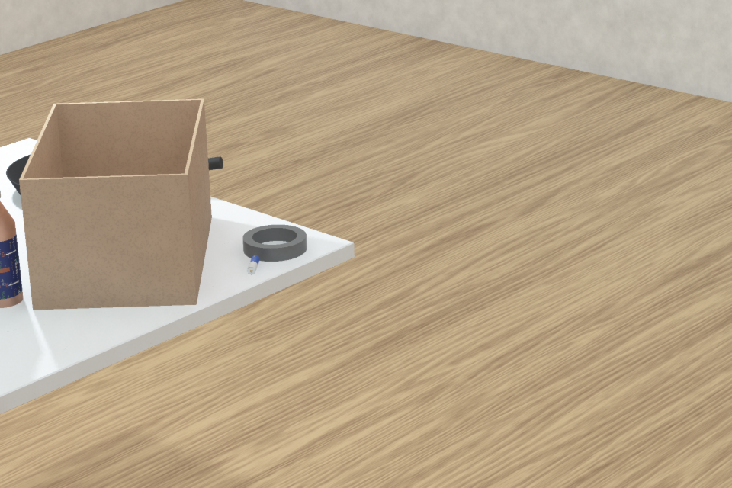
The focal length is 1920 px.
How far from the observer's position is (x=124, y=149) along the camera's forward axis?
10.978 feet

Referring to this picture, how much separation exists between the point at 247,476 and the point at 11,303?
1.216m

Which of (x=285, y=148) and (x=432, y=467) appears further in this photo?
(x=285, y=148)

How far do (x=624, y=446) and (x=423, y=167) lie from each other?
1.879 m

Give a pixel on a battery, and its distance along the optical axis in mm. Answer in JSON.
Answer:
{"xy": [253, 264], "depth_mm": 3158}

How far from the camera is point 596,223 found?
17.960 ft

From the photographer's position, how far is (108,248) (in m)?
3.011

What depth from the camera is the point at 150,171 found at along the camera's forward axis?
3363 millimetres

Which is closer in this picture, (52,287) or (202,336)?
(52,287)

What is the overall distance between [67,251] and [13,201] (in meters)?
0.530

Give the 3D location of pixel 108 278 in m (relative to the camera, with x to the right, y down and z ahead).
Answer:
(-0.406, 0.055, 3.031)

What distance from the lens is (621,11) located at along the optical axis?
21.748 ft

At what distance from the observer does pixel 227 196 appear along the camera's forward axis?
18.914 feet

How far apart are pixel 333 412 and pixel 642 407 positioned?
71.0cm

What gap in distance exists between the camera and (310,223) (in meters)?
5.542

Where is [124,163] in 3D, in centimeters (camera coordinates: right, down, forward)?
(-42.1, -14.0, 335.6)

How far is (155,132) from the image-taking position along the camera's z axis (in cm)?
333.5

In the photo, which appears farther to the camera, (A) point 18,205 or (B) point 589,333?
(B) point 589,333
